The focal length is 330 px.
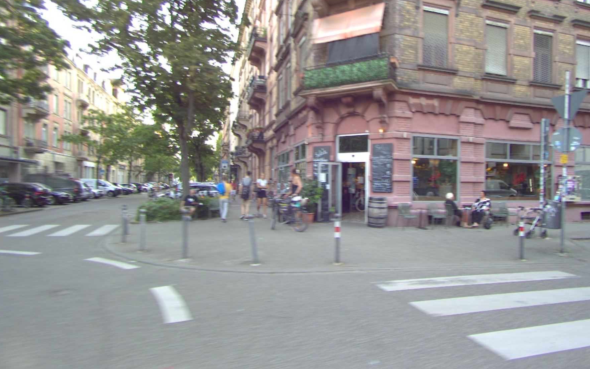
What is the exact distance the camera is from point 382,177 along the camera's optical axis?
36.4 ft

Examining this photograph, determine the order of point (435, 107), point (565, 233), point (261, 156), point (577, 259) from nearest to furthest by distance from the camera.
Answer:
point (577, 259)
point (565, 233)
point (435, 107)
point (261, 156)

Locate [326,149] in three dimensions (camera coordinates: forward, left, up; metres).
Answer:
(12.12, -1.18, 1.26)

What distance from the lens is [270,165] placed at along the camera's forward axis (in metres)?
22.0

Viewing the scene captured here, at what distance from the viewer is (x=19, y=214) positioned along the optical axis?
1526 cm

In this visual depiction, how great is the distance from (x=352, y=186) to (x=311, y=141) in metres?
4.16

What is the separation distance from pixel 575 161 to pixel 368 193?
985 cm

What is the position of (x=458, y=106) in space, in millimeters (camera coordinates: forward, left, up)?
(11655, -5913, 2695)

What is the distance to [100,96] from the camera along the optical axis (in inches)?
2078

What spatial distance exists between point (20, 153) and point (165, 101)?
23.7 m

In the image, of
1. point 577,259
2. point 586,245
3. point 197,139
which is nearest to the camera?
point 577,259

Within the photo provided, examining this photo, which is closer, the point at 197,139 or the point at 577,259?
the point at 577,259

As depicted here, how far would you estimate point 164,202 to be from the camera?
569 inches

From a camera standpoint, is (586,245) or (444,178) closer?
(586,245)

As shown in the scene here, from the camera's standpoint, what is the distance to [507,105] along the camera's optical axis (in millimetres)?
12466

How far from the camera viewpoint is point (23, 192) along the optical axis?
61.3 feet

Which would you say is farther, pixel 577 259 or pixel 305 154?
pixel 305 154

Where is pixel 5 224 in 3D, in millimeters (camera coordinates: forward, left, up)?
(11465, 9818, -1307)

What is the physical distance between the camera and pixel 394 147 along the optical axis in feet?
36.1

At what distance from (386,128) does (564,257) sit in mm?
5941

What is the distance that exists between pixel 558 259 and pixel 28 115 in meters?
39.7

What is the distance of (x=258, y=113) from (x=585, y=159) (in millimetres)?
20619

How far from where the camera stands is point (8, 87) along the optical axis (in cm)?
1376
